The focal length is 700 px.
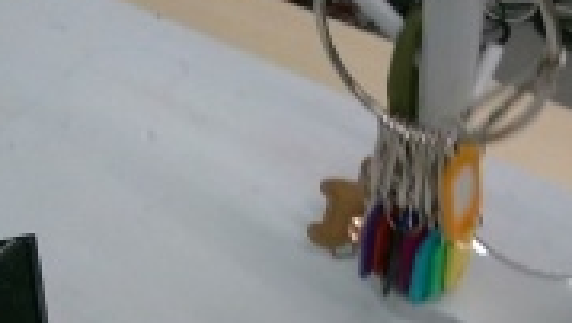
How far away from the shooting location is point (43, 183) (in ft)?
1.367

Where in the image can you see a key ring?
(439, 27)

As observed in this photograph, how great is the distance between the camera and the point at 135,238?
38.1 centimetres

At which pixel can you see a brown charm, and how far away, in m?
(333,215), 0.357 m

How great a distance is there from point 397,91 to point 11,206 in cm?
25.5

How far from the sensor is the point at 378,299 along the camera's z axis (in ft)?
1.111

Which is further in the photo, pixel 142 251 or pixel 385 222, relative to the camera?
pixel 142 251

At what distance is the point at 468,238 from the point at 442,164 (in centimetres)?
4.6

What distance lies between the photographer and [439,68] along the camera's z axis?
0.789 feet

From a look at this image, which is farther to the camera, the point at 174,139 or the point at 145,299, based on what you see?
the point at 174,139

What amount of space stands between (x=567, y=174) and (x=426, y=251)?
6.33 inches

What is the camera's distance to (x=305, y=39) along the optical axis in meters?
0.506

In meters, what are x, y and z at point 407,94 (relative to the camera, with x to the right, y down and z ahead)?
(0.045, -0.024, 0.256)

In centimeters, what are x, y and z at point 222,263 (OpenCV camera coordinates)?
(-3.3, 5.4, 36.4)

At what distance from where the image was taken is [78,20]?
52.6cm

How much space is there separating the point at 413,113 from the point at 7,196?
26.1 cm

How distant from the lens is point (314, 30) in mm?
516

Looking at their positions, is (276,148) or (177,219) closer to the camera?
(177,219)

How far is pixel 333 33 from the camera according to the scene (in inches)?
20.28
